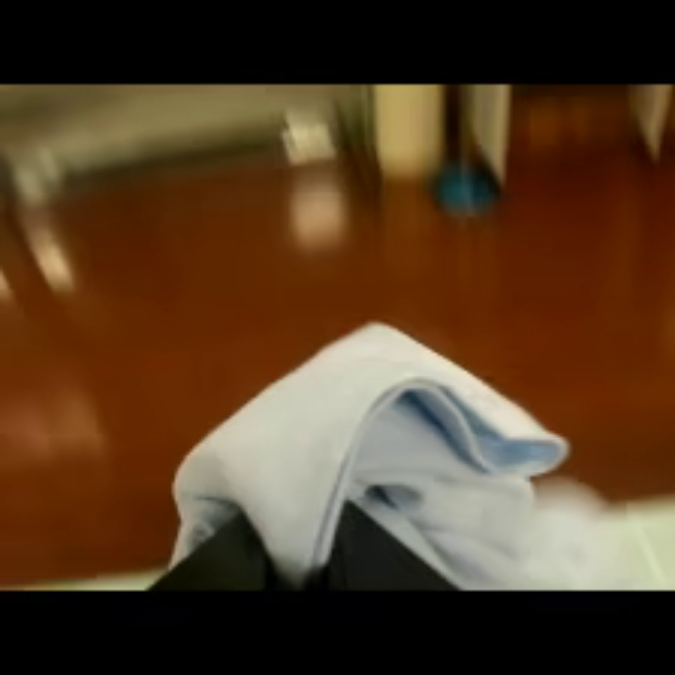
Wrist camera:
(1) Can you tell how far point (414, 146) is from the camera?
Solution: Maybe 87 centimeters.
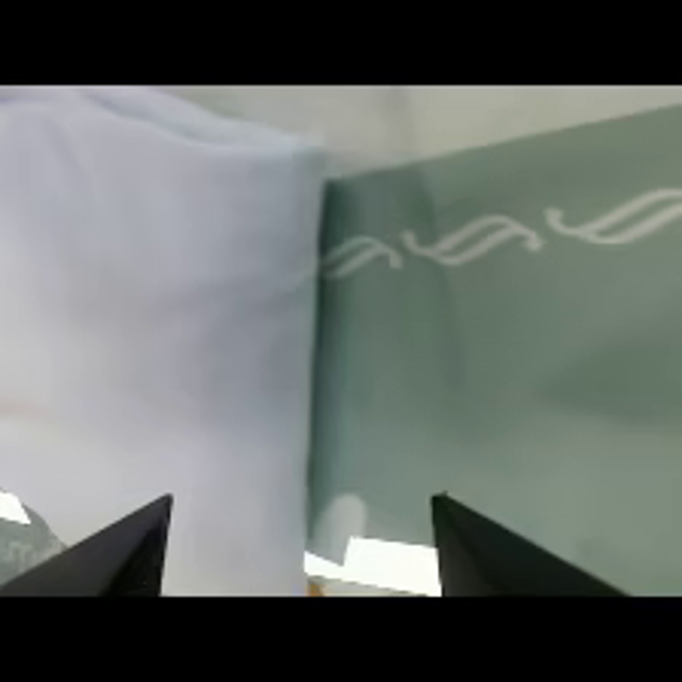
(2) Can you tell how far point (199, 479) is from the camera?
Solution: Maybe 27 centimeters.
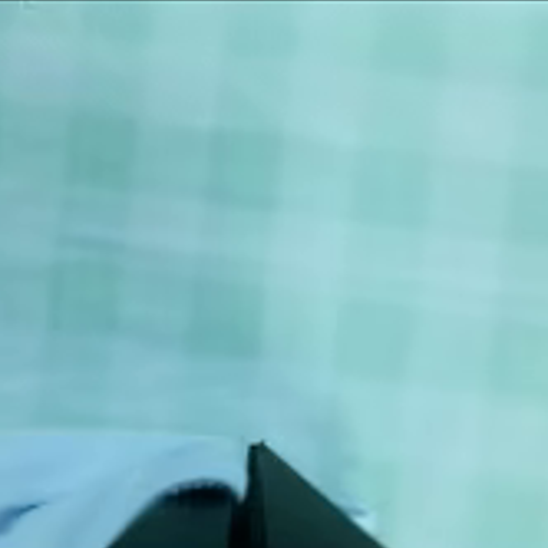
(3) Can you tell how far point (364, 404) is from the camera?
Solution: Maybe 40 centimeters.
